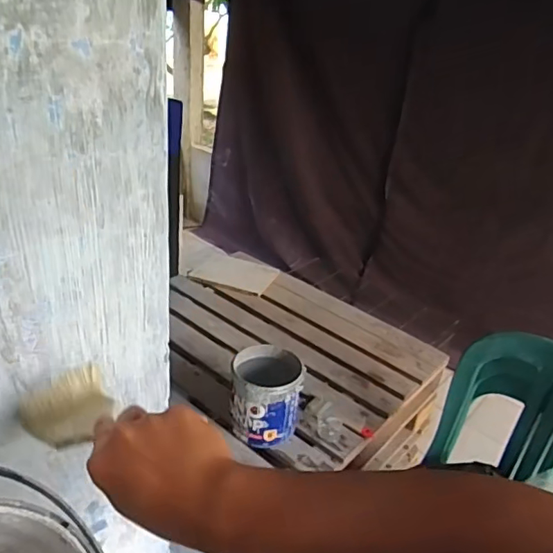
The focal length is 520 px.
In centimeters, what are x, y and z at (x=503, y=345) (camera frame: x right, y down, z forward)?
(52.6, 16.0, 119.9)

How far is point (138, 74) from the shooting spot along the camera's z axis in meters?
0.444

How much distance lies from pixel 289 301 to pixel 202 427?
5.203 ft

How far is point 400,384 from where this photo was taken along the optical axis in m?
1.579

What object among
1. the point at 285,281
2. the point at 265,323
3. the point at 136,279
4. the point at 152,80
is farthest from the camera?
the point at 285,281

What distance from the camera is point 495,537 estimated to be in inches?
12.21

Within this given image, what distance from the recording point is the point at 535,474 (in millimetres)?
1183

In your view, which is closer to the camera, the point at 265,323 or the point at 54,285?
the point at 54,285

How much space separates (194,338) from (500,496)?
1.445m

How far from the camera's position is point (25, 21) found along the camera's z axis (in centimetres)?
36.7

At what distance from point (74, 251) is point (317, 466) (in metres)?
0.996

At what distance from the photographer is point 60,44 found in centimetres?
38.9

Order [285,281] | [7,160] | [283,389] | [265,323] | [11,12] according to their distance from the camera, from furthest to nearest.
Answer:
1. [285,281]
2. [265,323]
3. [283,389]
4. [7,160]
5. [11,12]

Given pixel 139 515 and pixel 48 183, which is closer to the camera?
pixel 139 515

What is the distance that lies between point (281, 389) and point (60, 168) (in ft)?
3.000

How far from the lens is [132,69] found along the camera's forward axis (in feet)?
1.437

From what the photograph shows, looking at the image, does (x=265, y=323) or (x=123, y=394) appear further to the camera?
(x=265, y=323)

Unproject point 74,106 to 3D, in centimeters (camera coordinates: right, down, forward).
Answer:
(-16.2, -13.7, 41.6)

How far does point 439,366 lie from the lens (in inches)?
66.18

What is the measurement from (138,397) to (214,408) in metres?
0.930

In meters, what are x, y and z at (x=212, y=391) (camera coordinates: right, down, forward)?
(-0.188, 0.338, 1.514)

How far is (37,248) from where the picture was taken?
0.439m

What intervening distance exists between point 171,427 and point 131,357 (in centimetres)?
19.6
